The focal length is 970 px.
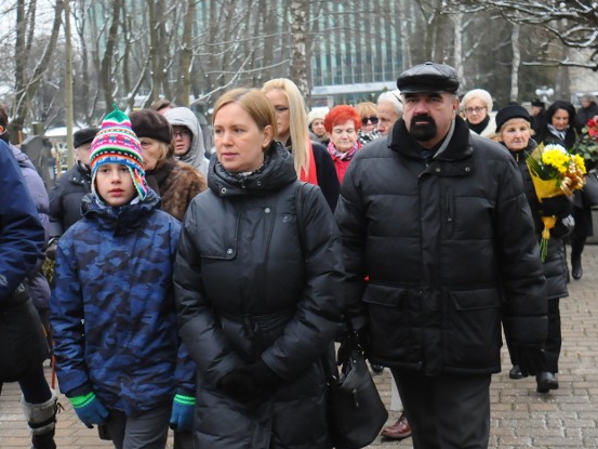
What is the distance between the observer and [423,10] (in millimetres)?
32903

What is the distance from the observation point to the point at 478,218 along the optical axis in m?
4.01

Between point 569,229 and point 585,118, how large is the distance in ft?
26.6

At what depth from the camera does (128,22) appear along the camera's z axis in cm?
2692

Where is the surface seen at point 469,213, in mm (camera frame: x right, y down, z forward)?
(696, -44, 4003)

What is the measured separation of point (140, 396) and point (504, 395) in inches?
138

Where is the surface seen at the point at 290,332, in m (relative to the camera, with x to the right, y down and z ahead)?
(-0.03, 0.40, 3.58)

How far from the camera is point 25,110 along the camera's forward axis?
835 inches

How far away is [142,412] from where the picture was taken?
4.11m

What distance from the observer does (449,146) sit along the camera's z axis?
4048 mm

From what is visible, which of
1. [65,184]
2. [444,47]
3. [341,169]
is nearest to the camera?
[65,184]

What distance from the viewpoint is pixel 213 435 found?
11.8 ft

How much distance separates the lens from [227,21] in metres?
29.9

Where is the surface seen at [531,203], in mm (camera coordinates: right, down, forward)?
(1501, -133, 6365)

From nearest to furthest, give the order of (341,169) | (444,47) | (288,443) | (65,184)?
(288,443), (65,184), (341,169), (444,47)

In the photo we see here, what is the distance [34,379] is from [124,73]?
23687 mm

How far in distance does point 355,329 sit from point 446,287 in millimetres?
469

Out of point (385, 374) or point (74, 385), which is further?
point (385, 374)

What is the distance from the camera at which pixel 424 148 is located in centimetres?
414

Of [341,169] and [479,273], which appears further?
[341,169]

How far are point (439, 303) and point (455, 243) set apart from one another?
26 cm

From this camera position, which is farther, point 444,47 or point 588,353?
point 444,47

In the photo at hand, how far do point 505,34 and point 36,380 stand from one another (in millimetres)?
48608
